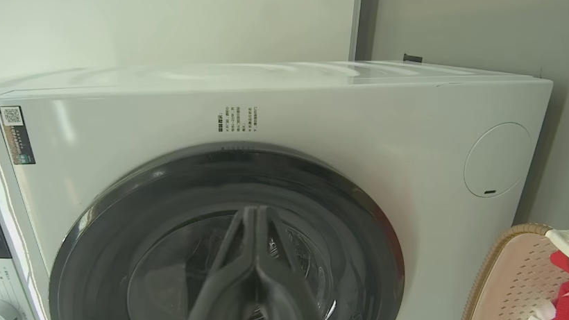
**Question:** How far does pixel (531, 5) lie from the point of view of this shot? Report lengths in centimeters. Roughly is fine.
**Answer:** 55 cm.

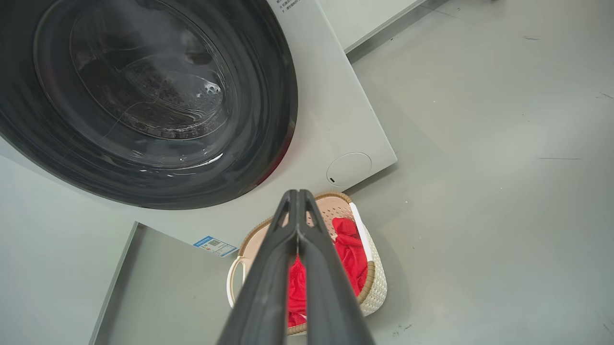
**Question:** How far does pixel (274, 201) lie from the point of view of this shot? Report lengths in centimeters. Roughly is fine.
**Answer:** 60 cm.

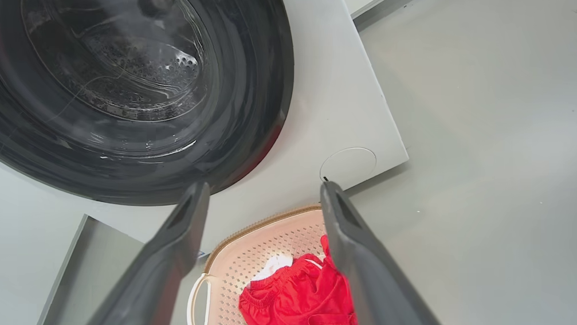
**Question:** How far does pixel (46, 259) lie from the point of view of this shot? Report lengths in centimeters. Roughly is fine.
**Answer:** 90 cm.

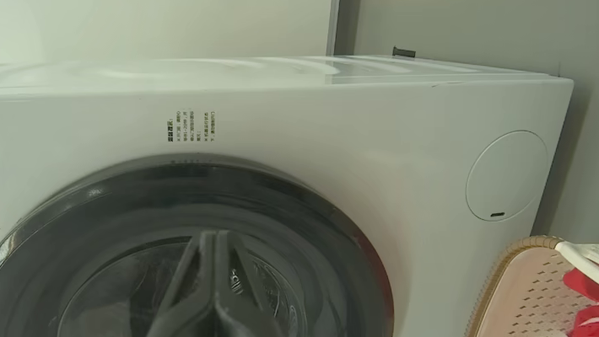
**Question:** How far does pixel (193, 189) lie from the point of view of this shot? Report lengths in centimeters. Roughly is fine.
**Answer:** 40 cm.

